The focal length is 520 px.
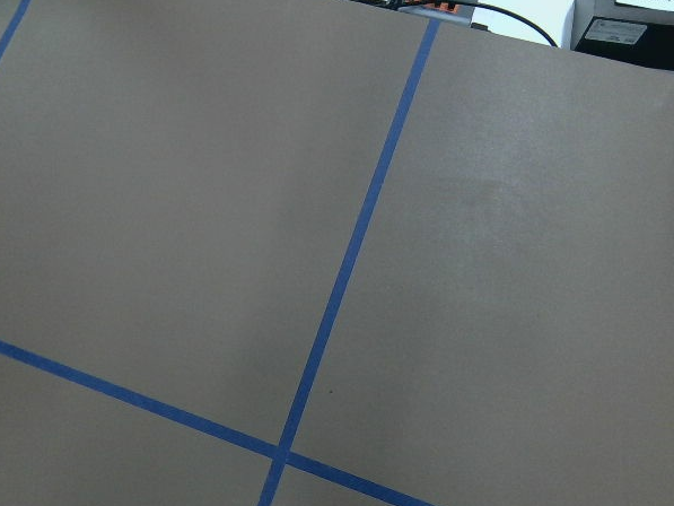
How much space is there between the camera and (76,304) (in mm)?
445

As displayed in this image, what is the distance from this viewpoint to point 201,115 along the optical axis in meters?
0.480

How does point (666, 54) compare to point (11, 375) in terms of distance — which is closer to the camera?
point (11, 375)

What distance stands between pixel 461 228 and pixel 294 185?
14.8cm

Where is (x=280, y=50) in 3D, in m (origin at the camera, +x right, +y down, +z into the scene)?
(-0.053, -0.190, 0.489)

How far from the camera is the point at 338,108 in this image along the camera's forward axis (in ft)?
1.544

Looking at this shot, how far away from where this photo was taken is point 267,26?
49.7 cm

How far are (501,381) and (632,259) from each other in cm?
14.5

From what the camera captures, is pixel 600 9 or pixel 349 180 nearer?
pixel 349 180

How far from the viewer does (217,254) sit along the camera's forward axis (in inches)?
17.58

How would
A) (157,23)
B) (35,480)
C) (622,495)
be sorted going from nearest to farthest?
(622,495), (35,480), (157,23)

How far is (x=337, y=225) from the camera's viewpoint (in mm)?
445

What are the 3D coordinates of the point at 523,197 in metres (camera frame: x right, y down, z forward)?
(0.156, -0.047, 0.439)

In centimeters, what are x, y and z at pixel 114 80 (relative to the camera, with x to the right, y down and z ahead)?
(-21.2, -16.4, 49.5)

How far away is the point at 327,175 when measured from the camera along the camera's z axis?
0.456 metres

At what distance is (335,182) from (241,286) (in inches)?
4.77

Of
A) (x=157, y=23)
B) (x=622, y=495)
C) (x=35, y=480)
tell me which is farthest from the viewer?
(x=157, y=23)

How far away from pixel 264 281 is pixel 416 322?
0.425 feet

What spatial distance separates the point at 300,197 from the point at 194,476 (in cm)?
24.2

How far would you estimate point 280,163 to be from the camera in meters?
0.462

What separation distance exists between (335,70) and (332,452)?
331 mm

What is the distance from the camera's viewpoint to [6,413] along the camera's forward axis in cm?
42.7
